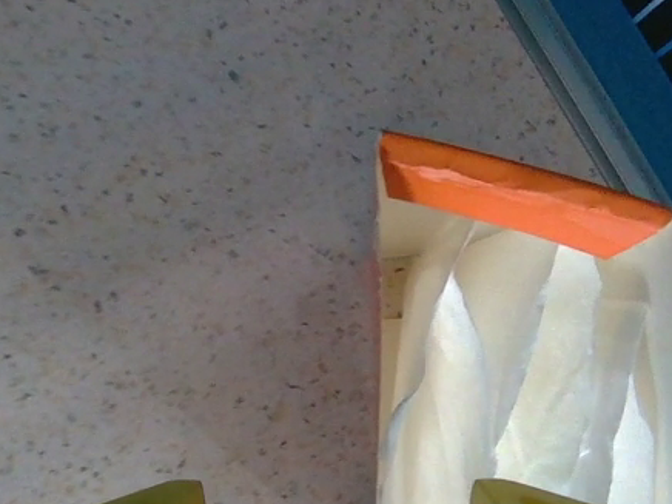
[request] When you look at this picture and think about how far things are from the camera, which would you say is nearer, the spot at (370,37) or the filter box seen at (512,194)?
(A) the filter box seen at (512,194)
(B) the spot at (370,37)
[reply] (A) the filter box seen at (512,194)
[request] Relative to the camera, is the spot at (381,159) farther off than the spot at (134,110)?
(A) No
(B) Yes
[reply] (A) No
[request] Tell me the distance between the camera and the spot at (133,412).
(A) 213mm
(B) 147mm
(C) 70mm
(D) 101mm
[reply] (A) 213mm
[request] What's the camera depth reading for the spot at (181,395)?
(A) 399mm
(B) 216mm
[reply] (B) 216mm
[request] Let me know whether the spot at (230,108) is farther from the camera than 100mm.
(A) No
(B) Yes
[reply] (B) Yes
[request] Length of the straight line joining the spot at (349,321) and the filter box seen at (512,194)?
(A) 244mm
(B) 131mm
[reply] (B) 131mm
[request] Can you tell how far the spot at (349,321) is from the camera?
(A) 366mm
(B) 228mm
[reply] (B) 228mm
